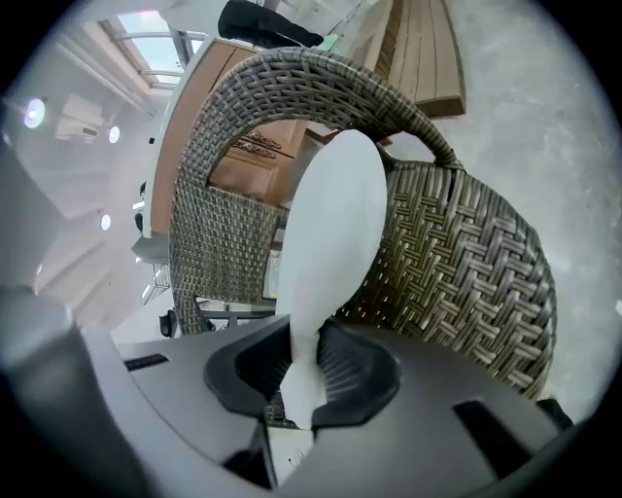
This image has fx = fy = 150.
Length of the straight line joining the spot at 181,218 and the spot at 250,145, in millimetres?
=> 253 mm or so.
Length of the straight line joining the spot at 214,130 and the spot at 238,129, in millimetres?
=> 44 mm or so.
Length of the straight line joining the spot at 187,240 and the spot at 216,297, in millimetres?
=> 152 mm or so.
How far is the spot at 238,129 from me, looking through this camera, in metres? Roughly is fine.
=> Maybe 0.17 m.
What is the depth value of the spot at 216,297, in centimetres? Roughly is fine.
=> Roughly 31 cm from the viewpoint.
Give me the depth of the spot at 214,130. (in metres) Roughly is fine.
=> 0.17 m from the camera.
